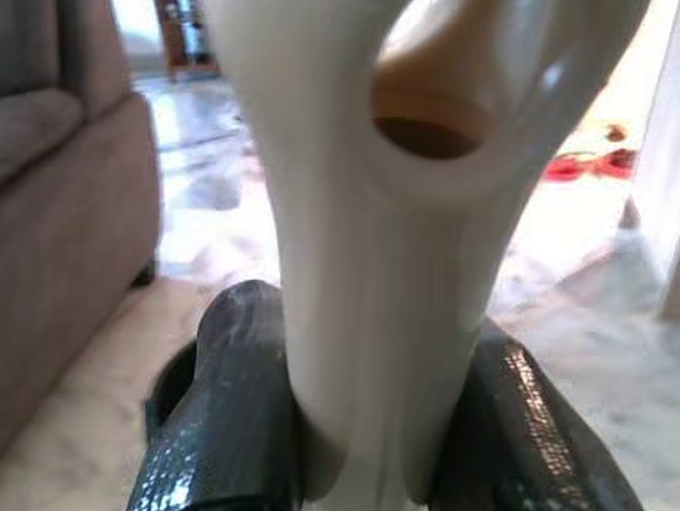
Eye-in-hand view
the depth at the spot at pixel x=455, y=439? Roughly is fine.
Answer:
7 centimetres
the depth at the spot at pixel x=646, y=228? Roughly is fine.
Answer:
132 centimetres
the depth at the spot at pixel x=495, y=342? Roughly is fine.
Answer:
7 centimetres
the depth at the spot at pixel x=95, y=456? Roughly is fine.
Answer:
98 centimetres
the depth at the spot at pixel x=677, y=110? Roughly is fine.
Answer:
120 centimetres
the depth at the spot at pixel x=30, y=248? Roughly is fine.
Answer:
89 centimetres
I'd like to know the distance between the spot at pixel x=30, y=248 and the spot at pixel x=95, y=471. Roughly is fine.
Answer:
38 centimetres
